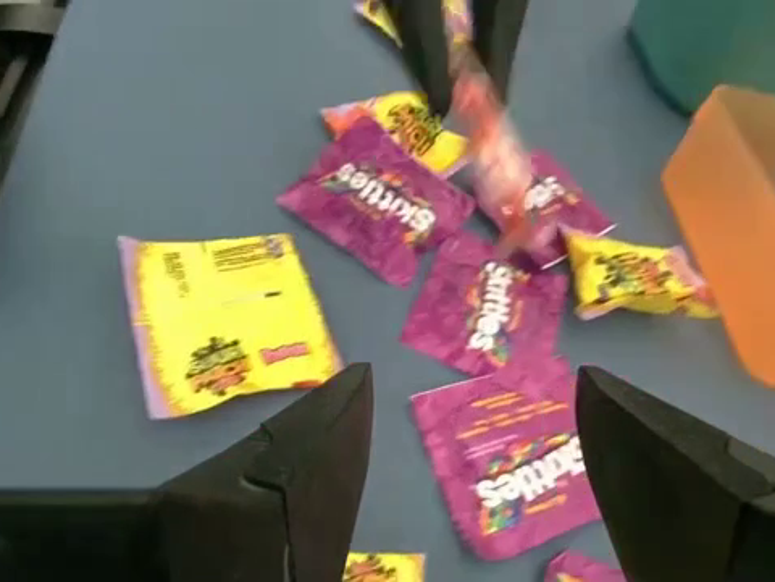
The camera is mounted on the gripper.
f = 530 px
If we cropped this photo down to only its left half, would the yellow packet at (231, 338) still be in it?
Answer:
yes
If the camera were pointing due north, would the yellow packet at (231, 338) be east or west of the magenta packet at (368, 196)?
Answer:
west
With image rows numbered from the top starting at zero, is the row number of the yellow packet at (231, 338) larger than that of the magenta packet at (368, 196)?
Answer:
yes
